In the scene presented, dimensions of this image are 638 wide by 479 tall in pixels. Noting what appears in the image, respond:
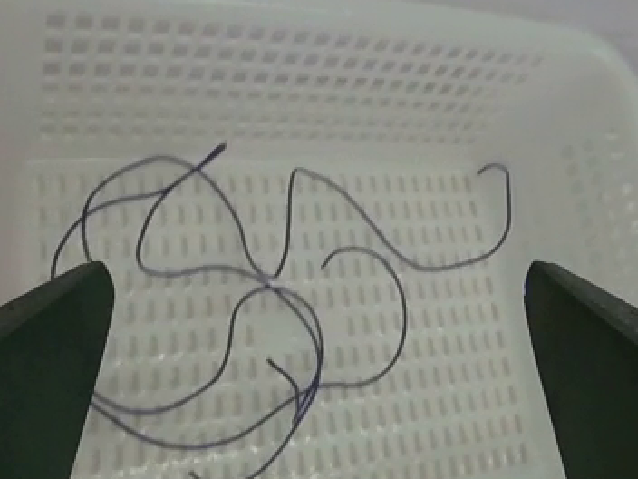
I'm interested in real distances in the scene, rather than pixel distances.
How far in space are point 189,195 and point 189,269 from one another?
3.8 cm

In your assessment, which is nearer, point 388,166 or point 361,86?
point 361,86

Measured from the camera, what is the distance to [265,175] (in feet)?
1.238

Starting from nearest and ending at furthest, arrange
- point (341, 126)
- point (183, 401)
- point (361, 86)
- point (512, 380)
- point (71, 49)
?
point (71, 49) < point (183, 401) < point (361, 86) < point (341, 126) < point (512, 380)

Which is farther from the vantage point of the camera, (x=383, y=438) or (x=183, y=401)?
(x=383, y=438)

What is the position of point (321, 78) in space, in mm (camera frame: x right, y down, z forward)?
(-1, -78, 341)

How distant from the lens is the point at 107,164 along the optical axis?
1.126 ft

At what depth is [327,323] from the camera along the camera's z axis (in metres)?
0.370

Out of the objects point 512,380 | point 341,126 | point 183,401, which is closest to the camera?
point 183,401

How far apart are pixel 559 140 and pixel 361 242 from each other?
0.417 feet

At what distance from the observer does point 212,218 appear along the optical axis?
35.9cm

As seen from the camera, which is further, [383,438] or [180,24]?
[383,438]

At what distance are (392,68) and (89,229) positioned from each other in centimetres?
16.5

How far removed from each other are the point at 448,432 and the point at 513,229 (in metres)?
0.125

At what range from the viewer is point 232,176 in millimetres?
369

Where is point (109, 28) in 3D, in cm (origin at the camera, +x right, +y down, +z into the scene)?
(-8.5, -8.4, 27.5)

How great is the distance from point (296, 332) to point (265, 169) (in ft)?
0.288

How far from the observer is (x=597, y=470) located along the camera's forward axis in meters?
0.115

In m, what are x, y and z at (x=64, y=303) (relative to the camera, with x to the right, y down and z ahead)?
(-0.046, 0.011, 0.125)

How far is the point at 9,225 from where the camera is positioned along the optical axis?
0.303m

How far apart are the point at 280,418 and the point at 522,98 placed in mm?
220

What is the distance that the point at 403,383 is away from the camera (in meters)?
0.378

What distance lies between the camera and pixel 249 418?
13.40 inches
